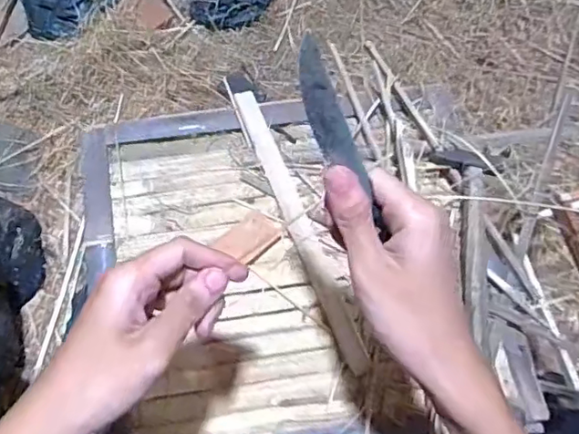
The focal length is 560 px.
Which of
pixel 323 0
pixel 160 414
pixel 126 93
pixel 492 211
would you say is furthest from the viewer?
pixel 323 0

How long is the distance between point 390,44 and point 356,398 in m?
0.72

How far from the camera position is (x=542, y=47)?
44.28 inches

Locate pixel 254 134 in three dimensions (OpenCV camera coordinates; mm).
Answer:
(-39, -89, 589)

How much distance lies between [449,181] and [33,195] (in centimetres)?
64.5

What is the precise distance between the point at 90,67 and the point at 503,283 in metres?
0.72

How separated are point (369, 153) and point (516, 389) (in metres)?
0.25

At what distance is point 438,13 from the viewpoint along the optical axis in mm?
1095

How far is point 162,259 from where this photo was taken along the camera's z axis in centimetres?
33.1

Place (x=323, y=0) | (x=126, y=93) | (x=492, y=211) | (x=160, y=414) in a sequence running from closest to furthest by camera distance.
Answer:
1. (x=160, y=414)
2. (x=492, y=211)
3. (x=126, y=93)
4. (x=323, y=0)

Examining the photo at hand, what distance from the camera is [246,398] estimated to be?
1.758 feet

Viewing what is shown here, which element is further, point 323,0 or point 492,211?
point 323,0

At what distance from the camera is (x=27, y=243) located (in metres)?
0.85

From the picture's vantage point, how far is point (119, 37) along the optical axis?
924mm

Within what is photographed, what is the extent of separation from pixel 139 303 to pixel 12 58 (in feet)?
2.70

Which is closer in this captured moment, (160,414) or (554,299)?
(160,414)

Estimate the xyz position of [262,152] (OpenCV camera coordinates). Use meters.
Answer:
(-0.031, -0.069, 0.587)

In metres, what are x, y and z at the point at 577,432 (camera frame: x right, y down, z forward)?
(0.238, 0.174, 0.556)

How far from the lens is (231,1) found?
1.02 metres

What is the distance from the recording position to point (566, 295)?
0.95 m

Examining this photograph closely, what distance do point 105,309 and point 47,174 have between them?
664 millimetres

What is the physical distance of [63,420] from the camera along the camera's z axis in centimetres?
30.0

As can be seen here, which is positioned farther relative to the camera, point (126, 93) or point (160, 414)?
point (126, 93)
